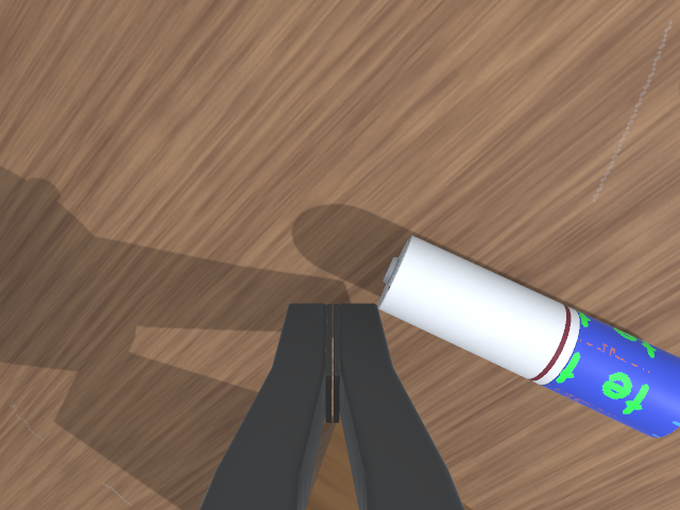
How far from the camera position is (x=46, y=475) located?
172 mm

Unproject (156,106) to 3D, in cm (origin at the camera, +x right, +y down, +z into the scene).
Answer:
(-4.5, -3.6, 12.2)

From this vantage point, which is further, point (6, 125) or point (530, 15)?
point (6, 125)

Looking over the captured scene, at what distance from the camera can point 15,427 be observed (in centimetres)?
16.8

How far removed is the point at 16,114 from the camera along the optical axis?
5.17 inches

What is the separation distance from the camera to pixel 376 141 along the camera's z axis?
11.4 centimetres

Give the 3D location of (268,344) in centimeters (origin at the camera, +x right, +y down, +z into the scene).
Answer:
(-2.0, 2.5, 13.7)

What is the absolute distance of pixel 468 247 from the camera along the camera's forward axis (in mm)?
117

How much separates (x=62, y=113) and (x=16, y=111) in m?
0.014

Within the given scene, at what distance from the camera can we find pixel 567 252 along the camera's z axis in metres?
0.112

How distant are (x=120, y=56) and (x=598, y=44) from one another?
10.7 centimetres

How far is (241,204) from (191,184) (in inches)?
0.55

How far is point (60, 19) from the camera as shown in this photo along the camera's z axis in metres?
0.121

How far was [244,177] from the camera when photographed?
0.123m

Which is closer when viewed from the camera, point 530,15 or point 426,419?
point 530,15

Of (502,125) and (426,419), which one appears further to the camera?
(426,419)
